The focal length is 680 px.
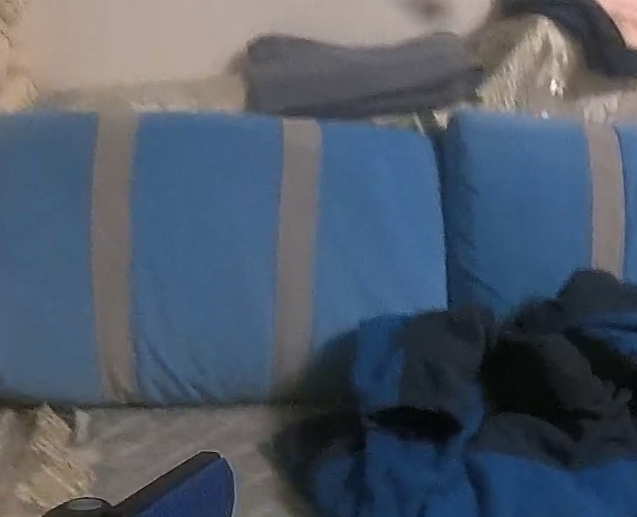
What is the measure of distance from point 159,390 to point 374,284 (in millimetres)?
273

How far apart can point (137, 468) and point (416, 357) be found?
1.072 feet

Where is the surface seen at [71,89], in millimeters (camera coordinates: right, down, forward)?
(-403, -271, 1005)

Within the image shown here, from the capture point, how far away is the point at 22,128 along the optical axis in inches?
28.36

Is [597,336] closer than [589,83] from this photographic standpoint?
Yes

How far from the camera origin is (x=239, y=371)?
74.8cm

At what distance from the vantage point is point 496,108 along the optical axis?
860mm

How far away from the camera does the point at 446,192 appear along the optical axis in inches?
31.21

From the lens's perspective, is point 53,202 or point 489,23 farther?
point 489,23

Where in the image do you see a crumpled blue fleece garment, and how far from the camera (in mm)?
(534,474), 621 mm

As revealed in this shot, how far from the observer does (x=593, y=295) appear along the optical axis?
0.682m

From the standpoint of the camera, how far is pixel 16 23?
0.964 metres

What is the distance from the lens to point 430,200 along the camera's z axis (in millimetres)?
790

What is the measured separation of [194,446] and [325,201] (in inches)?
12.19

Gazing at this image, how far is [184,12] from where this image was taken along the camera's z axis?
3.263 feet

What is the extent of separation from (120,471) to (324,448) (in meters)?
0.226

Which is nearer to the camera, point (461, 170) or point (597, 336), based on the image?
point (597, 336)

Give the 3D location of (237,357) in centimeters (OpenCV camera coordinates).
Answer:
(-9.2, 10.8, 74.4)
